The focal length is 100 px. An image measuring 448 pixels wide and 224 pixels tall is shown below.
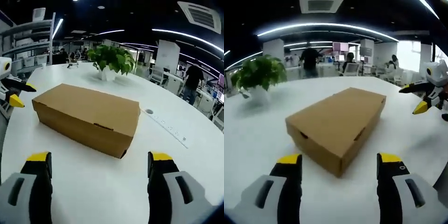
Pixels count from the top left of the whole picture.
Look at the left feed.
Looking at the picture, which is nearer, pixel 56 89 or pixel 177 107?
pixel 56 89

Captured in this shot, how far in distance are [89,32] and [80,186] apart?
24.054 feet

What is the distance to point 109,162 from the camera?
0.703 ft

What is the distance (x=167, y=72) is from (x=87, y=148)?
3422 millimetres

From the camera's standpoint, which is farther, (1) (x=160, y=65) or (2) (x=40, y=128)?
(1) (x=160, y=65)

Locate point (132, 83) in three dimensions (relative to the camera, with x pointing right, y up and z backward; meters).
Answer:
(0.178, 0.234, -0.790)

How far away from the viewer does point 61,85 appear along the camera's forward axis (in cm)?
33.0

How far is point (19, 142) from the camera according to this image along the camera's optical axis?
7.13 inches

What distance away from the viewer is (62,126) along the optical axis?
23.0 centimetres

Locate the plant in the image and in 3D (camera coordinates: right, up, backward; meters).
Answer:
(111, 58), at (0.004, 0.363, -0.601)

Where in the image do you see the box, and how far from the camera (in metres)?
[89,116], 0.204 metres

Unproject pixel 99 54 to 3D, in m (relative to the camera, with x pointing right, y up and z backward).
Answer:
(-0.075, 0.402, -0.598)

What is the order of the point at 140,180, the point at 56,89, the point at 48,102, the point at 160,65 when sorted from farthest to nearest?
the point at 160,65 → the point at 56,89 → the point at 48,102 → the point at 140,180

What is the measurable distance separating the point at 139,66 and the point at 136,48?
143.5 centimetres

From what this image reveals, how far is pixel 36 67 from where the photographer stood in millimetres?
1601

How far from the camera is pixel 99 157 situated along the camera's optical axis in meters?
0.222

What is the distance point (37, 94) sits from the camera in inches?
16.92

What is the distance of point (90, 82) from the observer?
66.9 cm

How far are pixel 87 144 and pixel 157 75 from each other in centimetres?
337.5
